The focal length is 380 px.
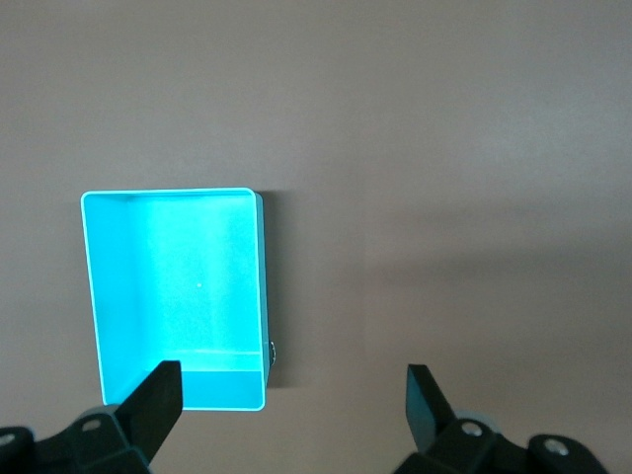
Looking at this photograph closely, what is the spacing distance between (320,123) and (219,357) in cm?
42.0

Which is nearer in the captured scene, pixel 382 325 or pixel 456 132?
pixel 456 132

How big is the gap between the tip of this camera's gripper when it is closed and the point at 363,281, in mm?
467

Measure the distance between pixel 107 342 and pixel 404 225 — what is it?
0.48 metres

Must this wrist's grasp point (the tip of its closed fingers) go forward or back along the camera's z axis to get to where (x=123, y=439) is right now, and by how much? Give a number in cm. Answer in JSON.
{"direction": "back", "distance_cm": 6.5}

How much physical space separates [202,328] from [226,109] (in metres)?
0.36

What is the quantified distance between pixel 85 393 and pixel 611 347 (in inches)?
35.39

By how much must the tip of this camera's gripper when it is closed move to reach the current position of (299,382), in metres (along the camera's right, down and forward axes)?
(-0.023, 0.179, 0.487)

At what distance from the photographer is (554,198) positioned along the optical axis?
59.7cm

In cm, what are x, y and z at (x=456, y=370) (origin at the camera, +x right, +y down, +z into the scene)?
(23.1, 21.8, 64.0)

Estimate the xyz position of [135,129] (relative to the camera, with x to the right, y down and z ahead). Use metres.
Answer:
(-0.289, -0.176, 0.601)

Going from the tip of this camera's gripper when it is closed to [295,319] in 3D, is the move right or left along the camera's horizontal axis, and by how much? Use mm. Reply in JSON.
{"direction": "left", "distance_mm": 28}

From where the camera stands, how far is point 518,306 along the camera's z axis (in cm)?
62.2

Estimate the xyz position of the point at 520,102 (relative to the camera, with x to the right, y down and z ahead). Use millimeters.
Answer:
(308, -212, 579)

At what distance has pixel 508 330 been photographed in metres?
0.63

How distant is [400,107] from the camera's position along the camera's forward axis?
58.5 centimetres

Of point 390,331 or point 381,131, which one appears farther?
point 390,331

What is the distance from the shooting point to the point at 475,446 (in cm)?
9.8

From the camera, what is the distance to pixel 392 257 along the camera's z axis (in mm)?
617

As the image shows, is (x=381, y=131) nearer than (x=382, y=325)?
Yes

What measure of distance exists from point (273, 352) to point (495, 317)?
1.223 feet

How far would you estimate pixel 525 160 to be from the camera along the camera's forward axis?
0.59 metres

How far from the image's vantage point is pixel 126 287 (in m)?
0.60

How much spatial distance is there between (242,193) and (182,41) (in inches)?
9.81

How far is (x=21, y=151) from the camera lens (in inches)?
24.03
